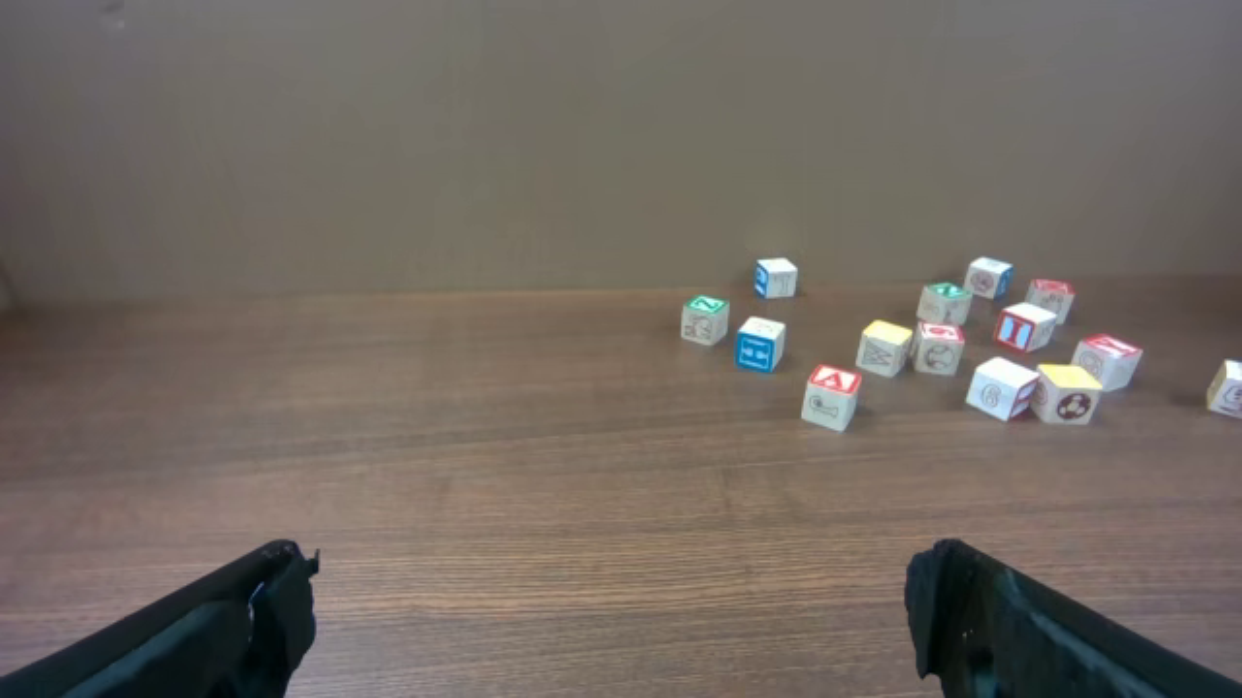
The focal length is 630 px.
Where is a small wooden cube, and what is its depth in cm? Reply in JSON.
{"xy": [829, 400], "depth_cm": 42.1}
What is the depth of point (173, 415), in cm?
43.5
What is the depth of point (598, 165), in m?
0.578
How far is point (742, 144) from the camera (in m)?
0.577
